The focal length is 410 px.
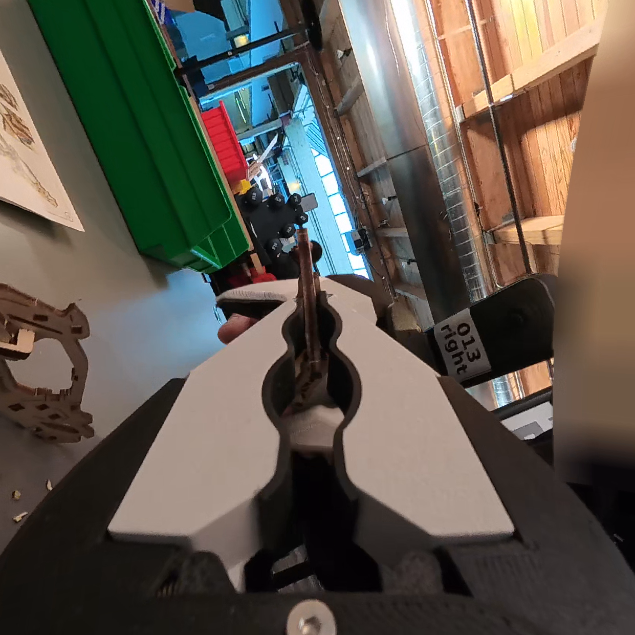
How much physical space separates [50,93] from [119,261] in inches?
6.04

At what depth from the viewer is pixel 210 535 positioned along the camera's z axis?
6.2 cm

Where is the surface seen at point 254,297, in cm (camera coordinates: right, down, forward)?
(-2.4, -0.7, 15.7)

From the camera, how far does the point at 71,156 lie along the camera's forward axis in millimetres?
354

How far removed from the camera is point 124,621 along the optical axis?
0.05m

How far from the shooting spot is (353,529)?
0.230ft

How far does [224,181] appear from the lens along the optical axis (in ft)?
5.87

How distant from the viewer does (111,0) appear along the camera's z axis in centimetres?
41.0

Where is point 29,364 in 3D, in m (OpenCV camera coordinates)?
(-0.131, 0.023, 0.185)

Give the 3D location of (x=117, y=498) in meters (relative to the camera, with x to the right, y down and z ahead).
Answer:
(-0.033, 0.030, 0.066)

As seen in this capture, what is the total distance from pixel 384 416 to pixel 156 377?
0.941 ft

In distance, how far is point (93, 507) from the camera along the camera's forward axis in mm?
65

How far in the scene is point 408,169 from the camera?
14.629 feet

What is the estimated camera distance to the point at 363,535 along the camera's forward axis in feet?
0.23

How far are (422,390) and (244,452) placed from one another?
1.61 inches

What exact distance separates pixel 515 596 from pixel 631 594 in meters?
0.02
